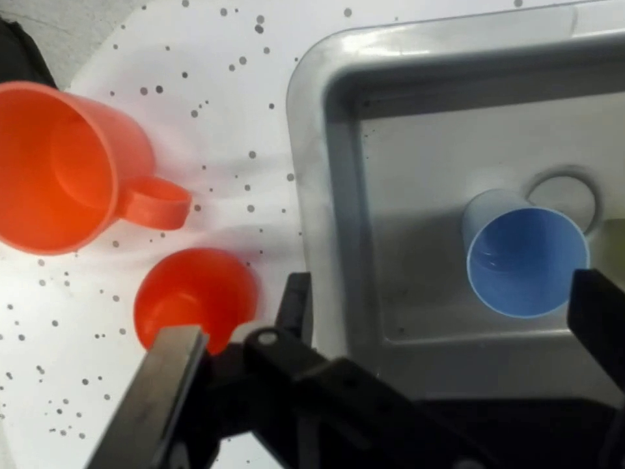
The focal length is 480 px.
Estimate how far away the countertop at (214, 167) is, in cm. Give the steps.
Physical size ≈ 11.3 cm
Edges: (92, 58), (302, 245)
Apparent size = sqrt((302 - 92)^2 + (245 - 58)^2) = 281 px
Depth = focal length * physical size / apparent size = 480 * 11.3 / 281 = 19.3 cm
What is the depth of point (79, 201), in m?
0.20
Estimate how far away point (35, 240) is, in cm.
17.4
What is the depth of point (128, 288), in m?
0.22
